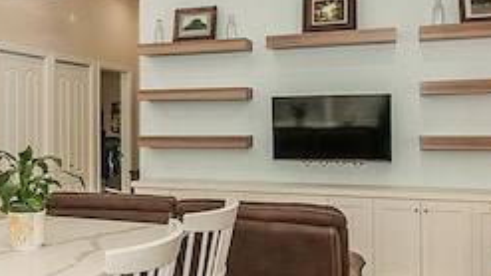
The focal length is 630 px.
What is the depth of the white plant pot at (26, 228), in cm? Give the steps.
Endpoints: (26, 211), (26, 251)
True span ≈ 14.7 cm
Span in the image = 251 − 211 = 40 px
Distance = focal length × true span ÷ span in the image = 630 × 14.7 ÷ 40 = 231.5 cm
